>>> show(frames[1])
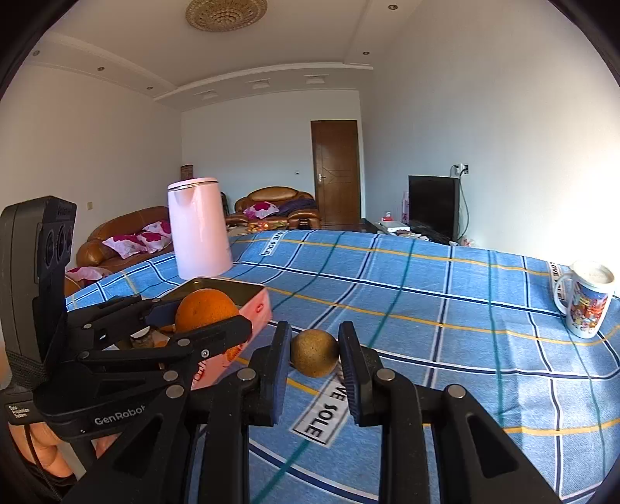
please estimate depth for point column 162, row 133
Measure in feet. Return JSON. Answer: {"value_ft": 10.2}
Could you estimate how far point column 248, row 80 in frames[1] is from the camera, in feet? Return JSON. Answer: {"value_ft": 9.7}
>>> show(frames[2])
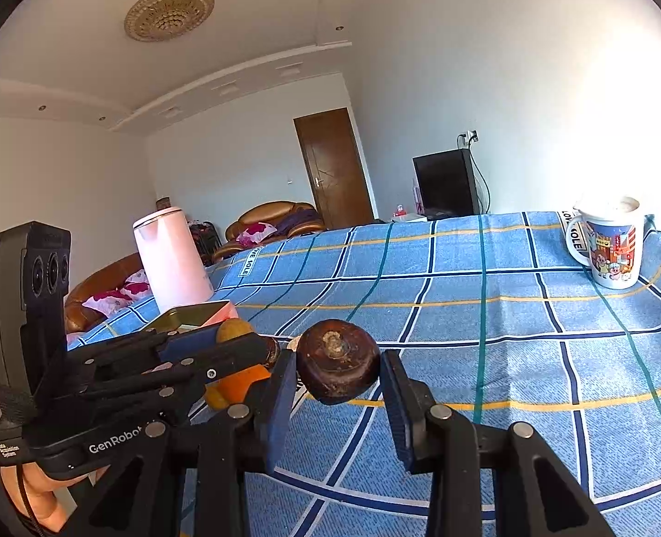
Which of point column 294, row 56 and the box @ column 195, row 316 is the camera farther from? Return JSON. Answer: {"value": "point column 294, row 56"}
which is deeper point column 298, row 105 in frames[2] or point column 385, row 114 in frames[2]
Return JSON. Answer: {"value": "point column 298, row 105 in frames[2]"}
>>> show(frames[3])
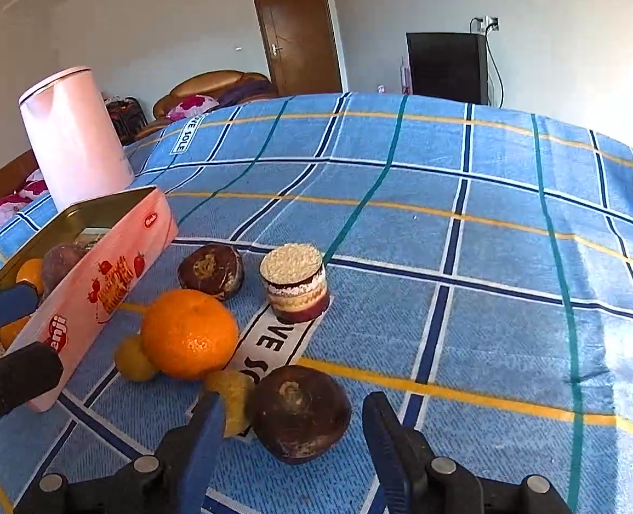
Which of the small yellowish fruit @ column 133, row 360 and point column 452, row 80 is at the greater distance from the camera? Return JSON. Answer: {"value": "point column 452, row 80"}
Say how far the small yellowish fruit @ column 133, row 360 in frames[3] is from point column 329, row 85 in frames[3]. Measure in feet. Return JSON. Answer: {"value_ft": 15.0}
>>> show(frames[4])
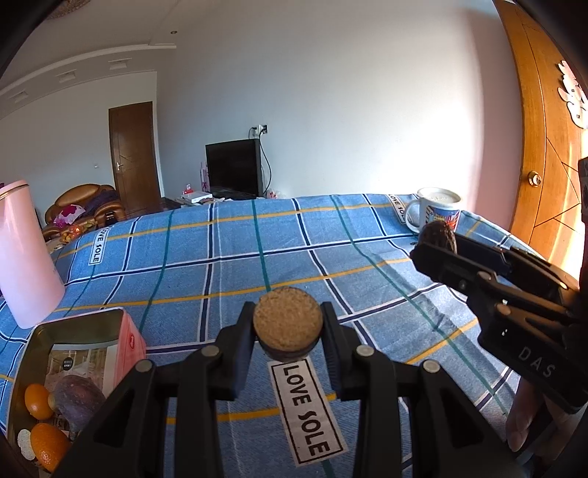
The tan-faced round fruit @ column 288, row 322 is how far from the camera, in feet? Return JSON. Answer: {"value_ft": 0.3}
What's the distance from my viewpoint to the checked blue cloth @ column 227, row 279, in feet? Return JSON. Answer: {"value_ft": 0.9}
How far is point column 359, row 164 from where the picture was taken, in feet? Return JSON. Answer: {"value_ft": 3.8}
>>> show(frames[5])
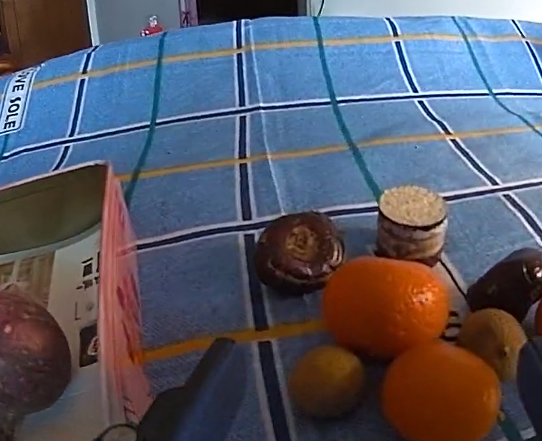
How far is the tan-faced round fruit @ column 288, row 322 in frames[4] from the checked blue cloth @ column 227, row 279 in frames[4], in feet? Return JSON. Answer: {"value_ft": 0.7}
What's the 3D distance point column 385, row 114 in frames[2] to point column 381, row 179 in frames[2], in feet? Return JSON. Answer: {"value_ft": 3.7}
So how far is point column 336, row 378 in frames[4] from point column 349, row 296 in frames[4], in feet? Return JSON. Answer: {"value_ft": 0.6}
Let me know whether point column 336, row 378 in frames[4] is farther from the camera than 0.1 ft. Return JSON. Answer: {"value": true}
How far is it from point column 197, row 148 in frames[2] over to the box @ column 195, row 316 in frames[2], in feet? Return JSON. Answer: {"value_ft": 14.9}
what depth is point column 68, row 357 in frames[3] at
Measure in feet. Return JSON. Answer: {"value_ft": 0.5}
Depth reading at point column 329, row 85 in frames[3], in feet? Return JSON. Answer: {"value_ft": 13.3}
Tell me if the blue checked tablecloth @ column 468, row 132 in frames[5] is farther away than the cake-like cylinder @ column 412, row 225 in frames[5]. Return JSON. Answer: {"value": true}
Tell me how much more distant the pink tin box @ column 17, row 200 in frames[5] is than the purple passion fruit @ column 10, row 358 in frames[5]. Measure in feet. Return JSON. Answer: {"value_ft": 0.3}
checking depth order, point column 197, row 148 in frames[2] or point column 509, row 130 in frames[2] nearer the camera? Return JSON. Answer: {"value": "point column 509, row 130 in frames[2]"}
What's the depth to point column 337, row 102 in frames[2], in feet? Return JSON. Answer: {"value_ft": 13.3}
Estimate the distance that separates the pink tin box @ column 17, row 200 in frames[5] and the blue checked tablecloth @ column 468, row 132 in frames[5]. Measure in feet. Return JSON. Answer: {"value_ft": 1.0}
